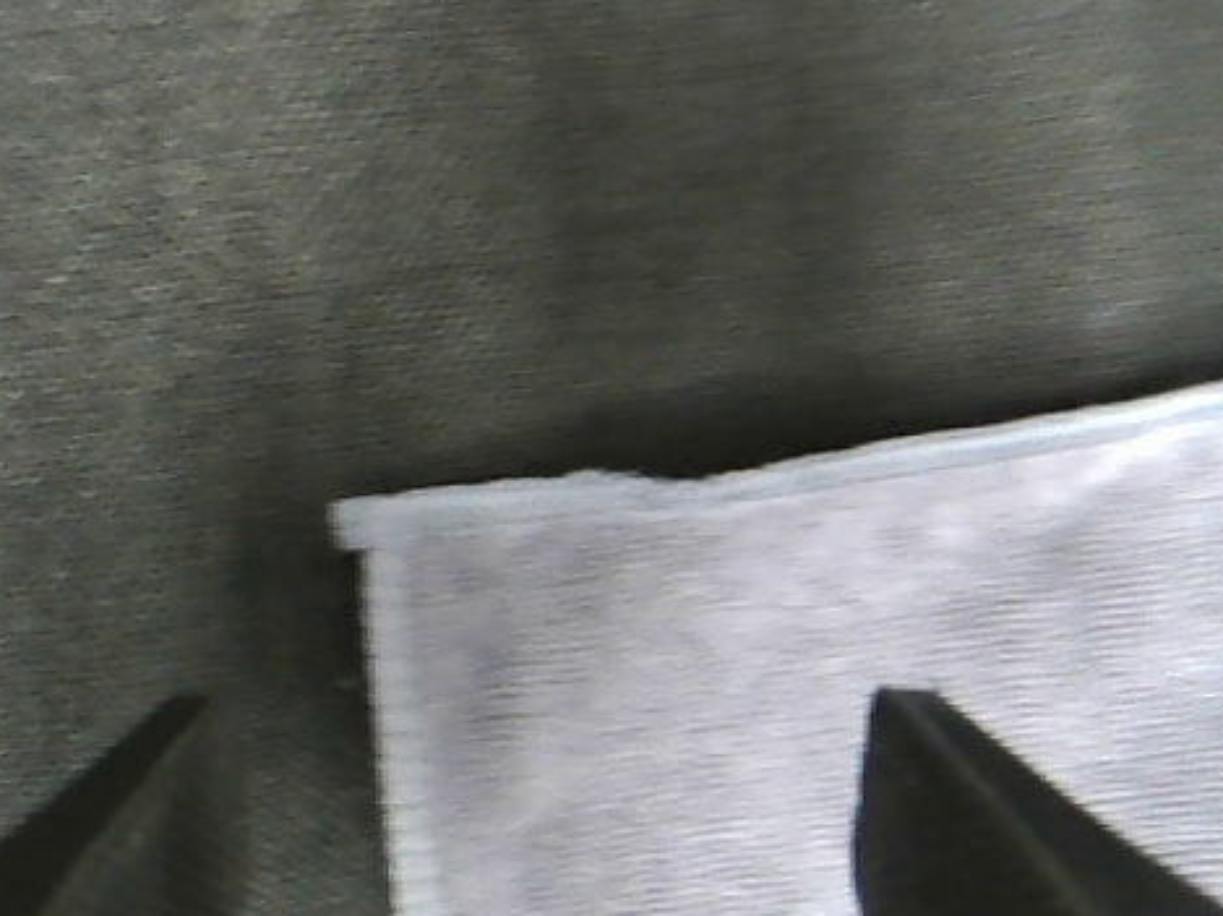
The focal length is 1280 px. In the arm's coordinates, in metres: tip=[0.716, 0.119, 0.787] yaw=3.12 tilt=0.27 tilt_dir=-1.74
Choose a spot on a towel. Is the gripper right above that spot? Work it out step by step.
Towel: pixel (624, 666)
Going straight down, the gripper lands at: (522, 636)
Offset right in the image ≈ 0.014 m
Offset up in the image ≈ -0.005 m
Image right, in the arm's axes = (cos(yaw), sin(yaw)) = (cos(3.12), sin(3.12)) = (-1.000, 0.022)
Image up, in the arm's axes = (-sin(yaw), cos(yaw)) = (-0.022, -1.000)
Move = offset right × image right + offset up × image up = 0.014 × (-1.000, 0.022) + (-0.005) × (-0.022, -1.000) = (-0.014, 0.005) m
New position = tip + move = (0.716, 0.119) + (-0.014, 0.005) = (0.702, 0.124) m
Distance to move = √((-0.014)² + 0.005²) = 0.015 m
Lined up (within 0.02 m)? 0.015 < 0.02, so yes
